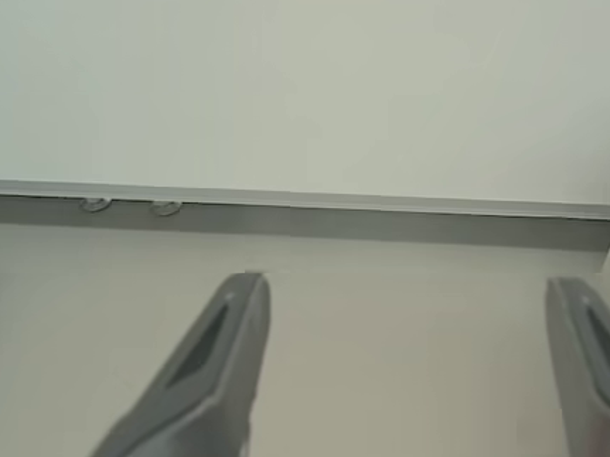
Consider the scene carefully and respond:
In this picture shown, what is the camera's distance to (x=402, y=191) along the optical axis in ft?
2.534

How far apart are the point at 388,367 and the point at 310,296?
13.1cm

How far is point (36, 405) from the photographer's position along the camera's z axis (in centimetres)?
68.8

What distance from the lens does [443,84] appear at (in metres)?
0.687

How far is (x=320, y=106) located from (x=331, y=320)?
22.4cm

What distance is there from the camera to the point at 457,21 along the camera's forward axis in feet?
2.121

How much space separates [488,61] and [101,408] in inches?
19.52

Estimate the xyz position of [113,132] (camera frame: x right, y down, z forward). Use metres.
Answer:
(-0.206, -0.104, 0.787)

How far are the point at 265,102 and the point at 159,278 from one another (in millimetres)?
241

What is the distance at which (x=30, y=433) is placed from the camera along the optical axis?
662 millimetres

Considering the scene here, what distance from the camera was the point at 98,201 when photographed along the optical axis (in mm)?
944

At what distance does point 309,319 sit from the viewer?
29.36 inches

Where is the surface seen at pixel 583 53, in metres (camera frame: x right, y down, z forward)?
(0.266, -0.167, 0.642)

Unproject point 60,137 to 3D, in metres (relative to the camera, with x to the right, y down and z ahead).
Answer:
(-0.268, -0.100, 0.804)

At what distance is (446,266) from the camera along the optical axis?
79.0cm

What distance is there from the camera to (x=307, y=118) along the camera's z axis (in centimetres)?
73.5
